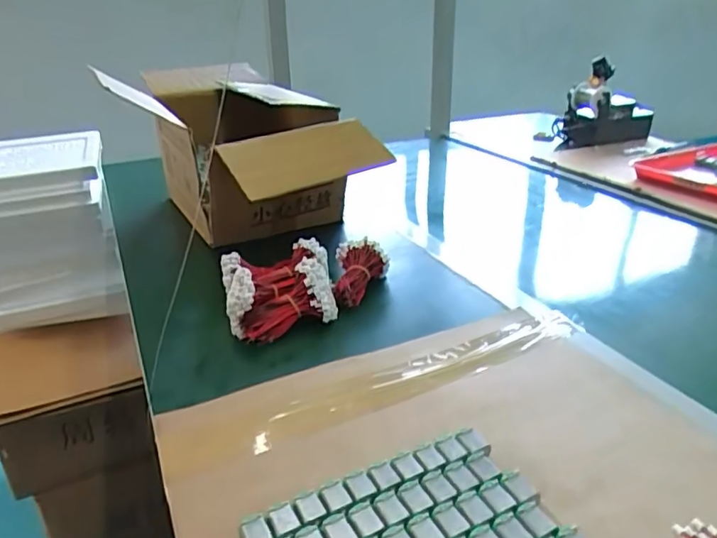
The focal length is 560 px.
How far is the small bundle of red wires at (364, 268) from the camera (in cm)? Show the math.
Edges: (358, 240), (358, 306)
True size ≈ 8.0 cm
Size in pixels = 306 - 240 = 66 px
Depth = focal length * true size / size in pixels = 560 * 8.0 / 66 = 67.9 cm
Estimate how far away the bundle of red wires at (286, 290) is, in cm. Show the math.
Edges: (225, 305), (332, 285)
True size ≈ 12.4 cm
Size in pixels = sqrt((332 - 225)^2 + (305 - 285)^2) = 109 px
Depth = focal length * true size / size in pixels = 560 * 12.4 / 109 = 63.7 cm
